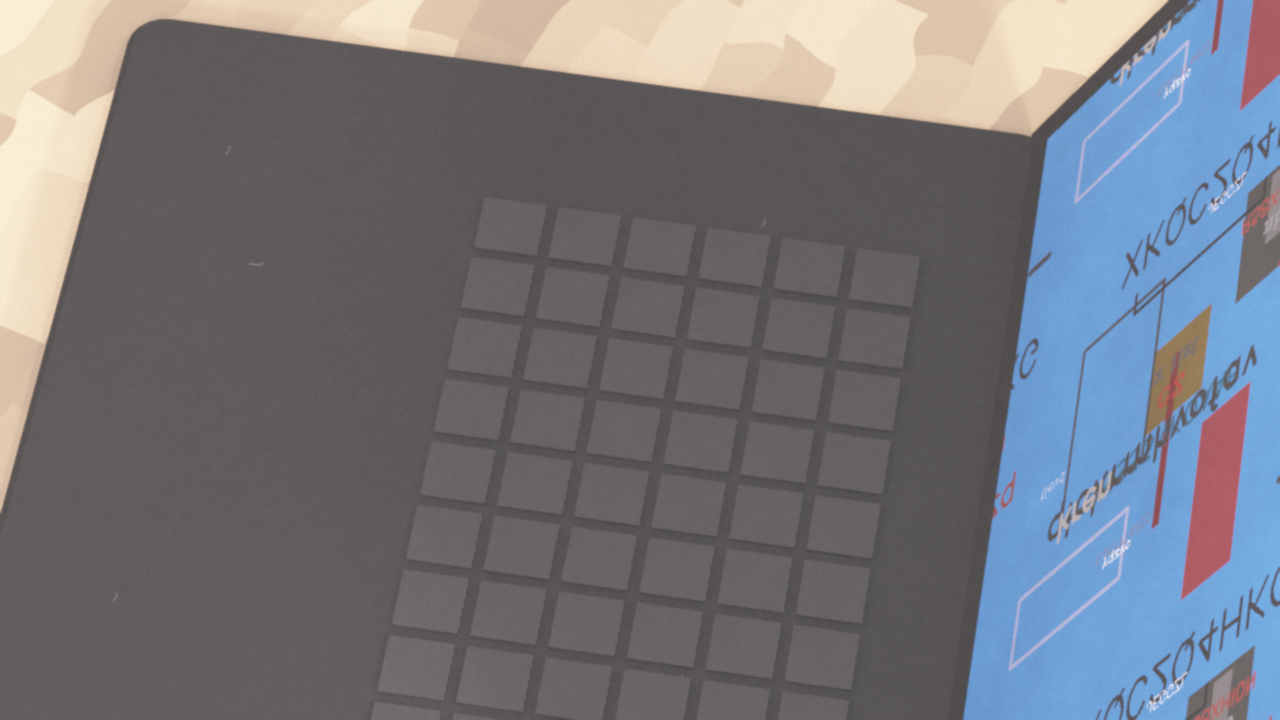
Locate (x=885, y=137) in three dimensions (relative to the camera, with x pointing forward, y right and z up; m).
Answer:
(1.430, 0.063, 0.057)

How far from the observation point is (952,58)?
1.461 metres

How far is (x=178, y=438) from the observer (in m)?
1.372

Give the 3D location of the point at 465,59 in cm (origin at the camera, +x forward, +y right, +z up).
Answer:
(144.3, -4.5, 7.7)

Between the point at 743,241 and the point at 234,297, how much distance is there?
12.8 centimetres

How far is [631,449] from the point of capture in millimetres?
1371

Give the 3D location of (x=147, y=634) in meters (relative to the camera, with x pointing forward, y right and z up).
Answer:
(1.339, -0.118, -0.066)

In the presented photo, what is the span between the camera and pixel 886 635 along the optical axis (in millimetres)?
1343

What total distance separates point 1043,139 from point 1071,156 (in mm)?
25

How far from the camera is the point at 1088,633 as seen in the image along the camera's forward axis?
4.169 feet

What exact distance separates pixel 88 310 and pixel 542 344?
113 millimetres

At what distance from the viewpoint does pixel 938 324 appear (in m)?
1.396

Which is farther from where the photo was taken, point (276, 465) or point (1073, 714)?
point (276, 465)

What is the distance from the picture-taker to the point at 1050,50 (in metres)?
1.463

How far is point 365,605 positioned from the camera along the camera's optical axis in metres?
1.345

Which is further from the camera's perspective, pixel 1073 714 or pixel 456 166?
pixel 456 166

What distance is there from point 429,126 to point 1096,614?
0.827 feet

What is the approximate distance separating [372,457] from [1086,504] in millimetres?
183

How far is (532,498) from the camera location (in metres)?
1.362

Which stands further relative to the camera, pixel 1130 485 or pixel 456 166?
pixel 456 166

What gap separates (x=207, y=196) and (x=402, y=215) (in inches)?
1.95
